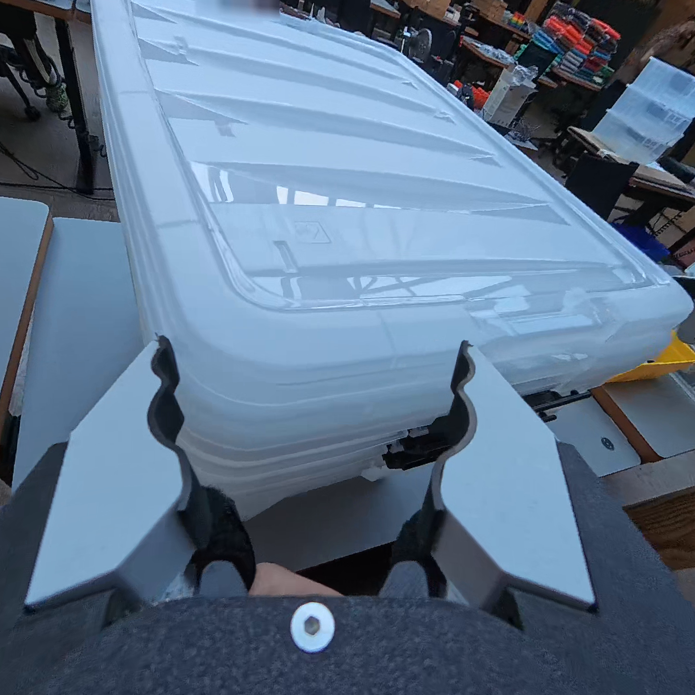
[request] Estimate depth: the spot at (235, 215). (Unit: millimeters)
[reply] The depth is 192 mm.
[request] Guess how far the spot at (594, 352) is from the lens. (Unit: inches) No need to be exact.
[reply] That's 10 in.
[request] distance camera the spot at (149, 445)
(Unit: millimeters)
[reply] 79 mm or so.
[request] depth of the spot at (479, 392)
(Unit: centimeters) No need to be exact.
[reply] Looks like 11 cm.
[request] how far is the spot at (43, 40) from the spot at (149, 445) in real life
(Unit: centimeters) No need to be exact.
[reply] It comes to 397 cm.
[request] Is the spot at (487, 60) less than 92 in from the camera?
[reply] No
